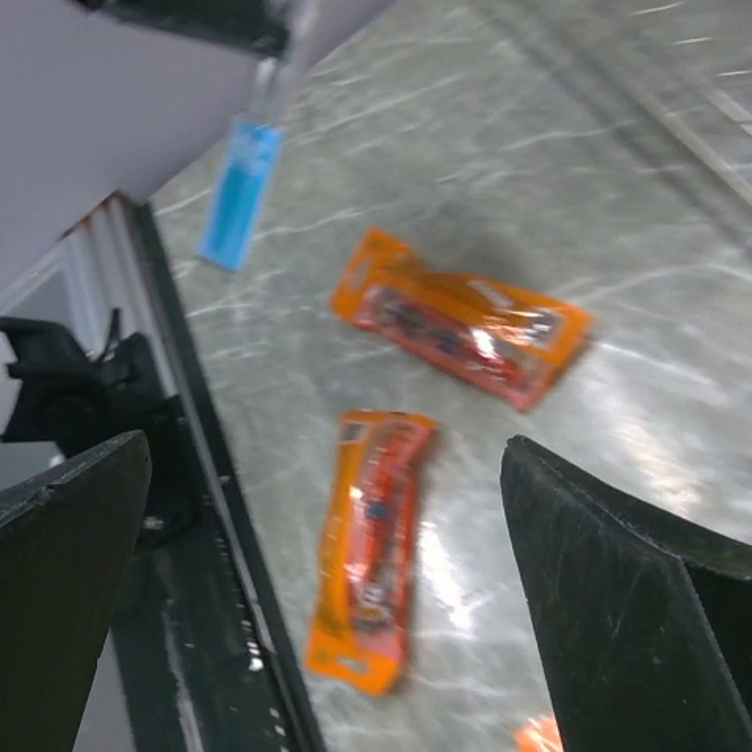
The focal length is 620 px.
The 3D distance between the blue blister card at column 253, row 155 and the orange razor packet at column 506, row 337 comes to 20 cm.
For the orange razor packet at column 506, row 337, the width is 7 cm.
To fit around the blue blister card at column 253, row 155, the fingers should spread 2 cm.
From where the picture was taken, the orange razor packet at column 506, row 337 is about 40 cm away.
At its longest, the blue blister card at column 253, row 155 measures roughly 7 cm.
